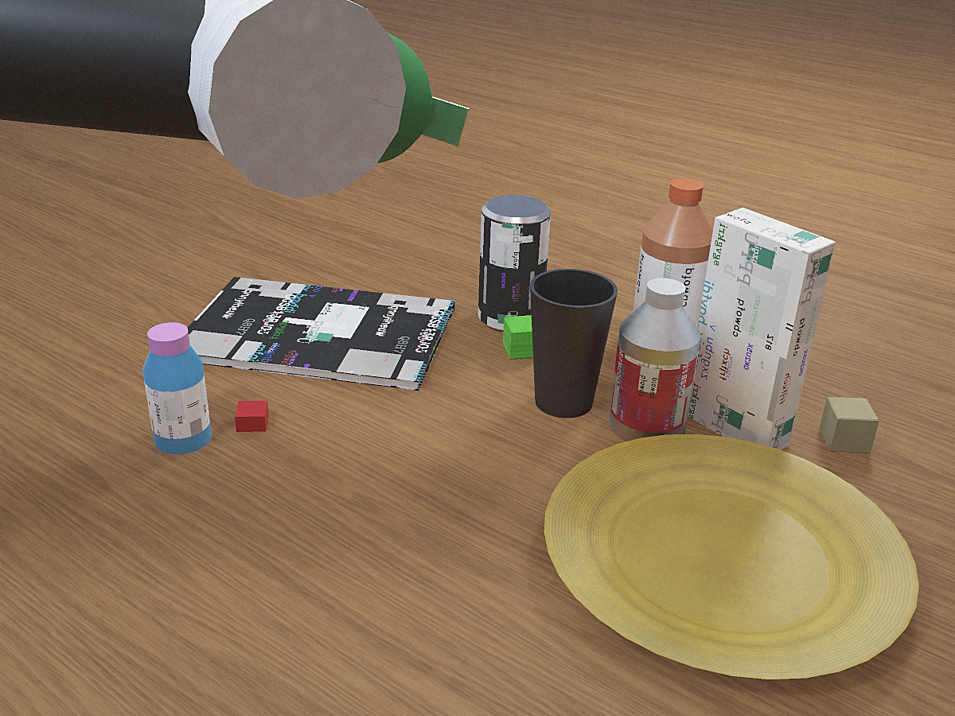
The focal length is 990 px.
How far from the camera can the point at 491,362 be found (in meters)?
0.931

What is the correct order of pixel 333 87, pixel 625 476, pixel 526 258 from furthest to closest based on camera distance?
pixel 526 258 > pixel 625 476 > pixel 333 87

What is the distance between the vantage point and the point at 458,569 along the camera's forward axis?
68.6cm

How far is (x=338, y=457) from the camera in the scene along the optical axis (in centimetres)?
79.4

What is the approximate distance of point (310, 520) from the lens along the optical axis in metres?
0.726

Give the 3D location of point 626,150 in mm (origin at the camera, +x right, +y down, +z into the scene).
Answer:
(223, -309, 1482)

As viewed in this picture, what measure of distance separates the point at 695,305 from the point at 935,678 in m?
0.413

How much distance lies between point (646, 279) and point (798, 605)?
14.44 inches

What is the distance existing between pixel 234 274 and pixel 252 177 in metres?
0.711

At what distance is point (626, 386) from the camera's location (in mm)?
803

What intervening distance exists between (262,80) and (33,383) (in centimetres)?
60.4

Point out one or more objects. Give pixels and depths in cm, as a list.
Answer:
- cube [848, 425]: 80.7 cm

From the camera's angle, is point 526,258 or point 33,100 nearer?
point 33,100

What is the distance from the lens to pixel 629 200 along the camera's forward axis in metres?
1.304

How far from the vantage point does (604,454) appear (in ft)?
2.554

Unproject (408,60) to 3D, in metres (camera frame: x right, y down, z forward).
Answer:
(-0.035, -0.151, 0.506)

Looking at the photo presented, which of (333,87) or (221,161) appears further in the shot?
(221,161)

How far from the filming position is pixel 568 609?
2.150ft
